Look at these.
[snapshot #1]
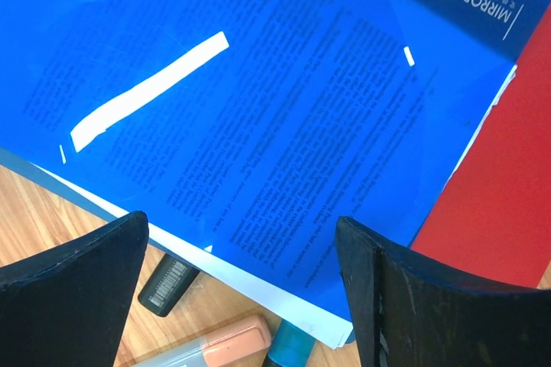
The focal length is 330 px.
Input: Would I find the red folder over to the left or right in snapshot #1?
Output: right
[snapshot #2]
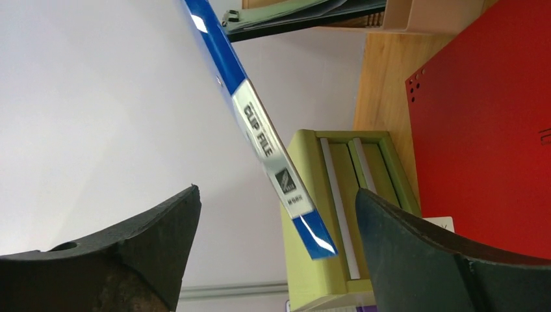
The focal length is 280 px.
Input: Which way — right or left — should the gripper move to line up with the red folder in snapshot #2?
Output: right
